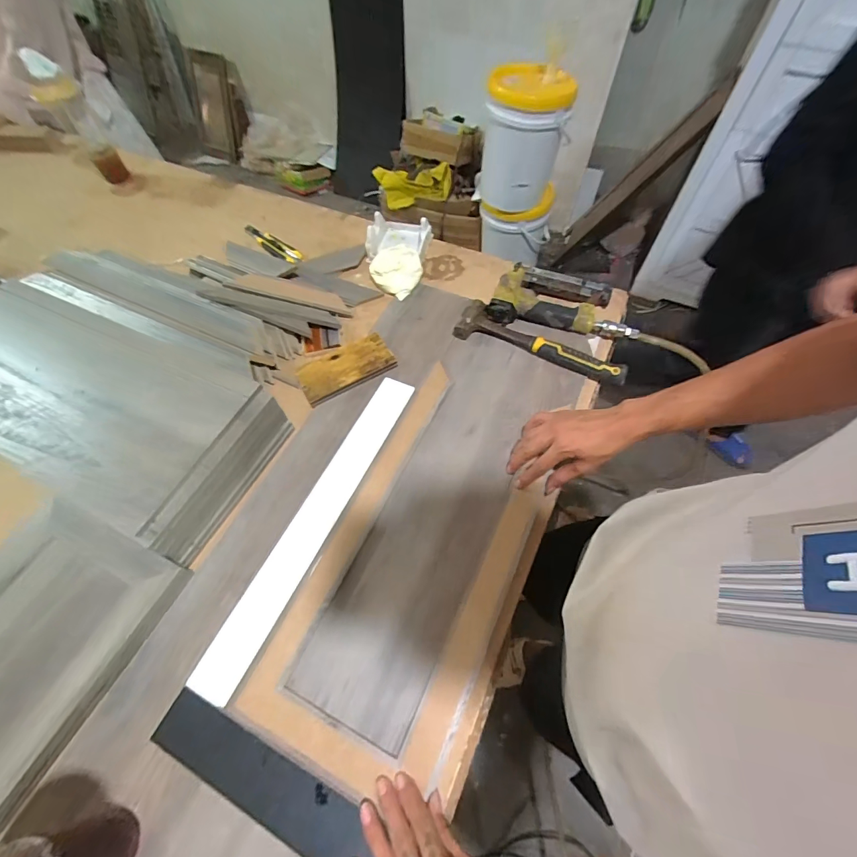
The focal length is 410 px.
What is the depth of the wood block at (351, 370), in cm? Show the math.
Edge pixels: (299, 387), (386, 345)
True size parallel to the image plane ≈ 15.7 cm
Apparent size = √((386 - 299)² + (387 - 345)²) = 97 px
Distance from the camera = focal length × true size / apparent size = 410 × 15.7 / 97 = 66.4 cm
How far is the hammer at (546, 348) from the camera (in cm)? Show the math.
Edge pixels: (460, 317), (627, 371)
True size parallel to the image plane ≈ 28.8 cm
Apparent size = √((627 - 460)² + (371 - 317)²) = 176 px
Distance from the camera = focal length × true size / apparent size = 410 × 28.8 / 176 = 67.1 cm
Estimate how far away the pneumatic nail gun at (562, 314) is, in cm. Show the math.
Edge pixels: (509, 271), (637, 339)
True size parallel to the image plane ≈ 25.0 cm
Apparent size = √((637 - 509)² + (339 - 271)²) = 145 px
Distance from the camera = focal length × true size / apparent size = 410 × 25.0 / 145 = 70.7 cm
